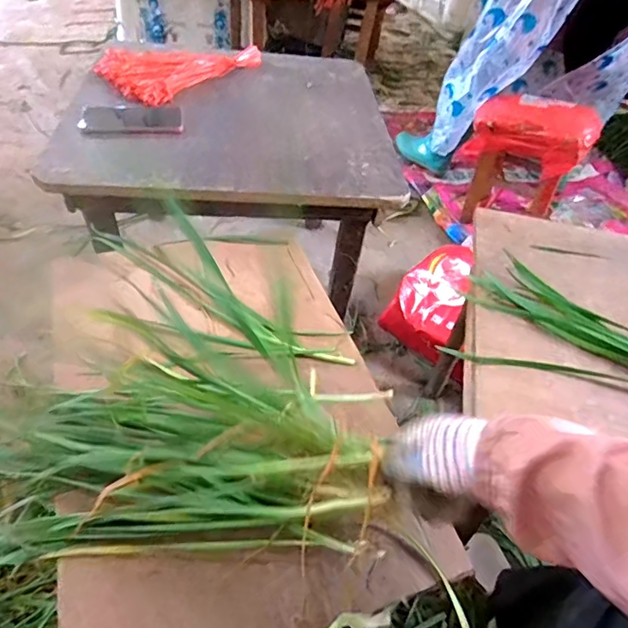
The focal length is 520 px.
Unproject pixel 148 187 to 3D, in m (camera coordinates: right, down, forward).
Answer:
(-0.242, -0.186, 0.764)

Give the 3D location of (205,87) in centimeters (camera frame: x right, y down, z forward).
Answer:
(-21.3, -44.5, 102.1)

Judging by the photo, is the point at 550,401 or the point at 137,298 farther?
the point at 137,298

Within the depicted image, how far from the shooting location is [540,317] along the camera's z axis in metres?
0.637

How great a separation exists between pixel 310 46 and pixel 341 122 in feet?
5.385

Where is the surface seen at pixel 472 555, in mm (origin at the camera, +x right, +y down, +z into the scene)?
(224, 342, 738)

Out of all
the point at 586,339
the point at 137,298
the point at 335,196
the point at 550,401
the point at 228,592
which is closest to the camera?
the point at 228,592

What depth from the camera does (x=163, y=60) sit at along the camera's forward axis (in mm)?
1023

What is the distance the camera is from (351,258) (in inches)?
37.75

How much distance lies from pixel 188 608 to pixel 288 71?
1041mm

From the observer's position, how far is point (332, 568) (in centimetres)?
45.6

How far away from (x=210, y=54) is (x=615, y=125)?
61.29 inches

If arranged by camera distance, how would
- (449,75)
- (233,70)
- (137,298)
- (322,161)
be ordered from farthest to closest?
(449,75) > (233,70) > (322,161) > (137,298)

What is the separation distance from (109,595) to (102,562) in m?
0.027

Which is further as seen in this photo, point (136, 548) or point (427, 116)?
point (427, 116)

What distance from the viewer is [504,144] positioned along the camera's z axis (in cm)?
134.6

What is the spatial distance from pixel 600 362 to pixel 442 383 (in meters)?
0.482

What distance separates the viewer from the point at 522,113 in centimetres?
127.3

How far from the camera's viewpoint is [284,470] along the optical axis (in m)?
0.425

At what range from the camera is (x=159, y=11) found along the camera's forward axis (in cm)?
215.9

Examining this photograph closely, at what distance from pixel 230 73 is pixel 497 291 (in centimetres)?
74.5

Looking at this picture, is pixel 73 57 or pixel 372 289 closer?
pixel 372 289

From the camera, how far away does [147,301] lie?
678 millimetres
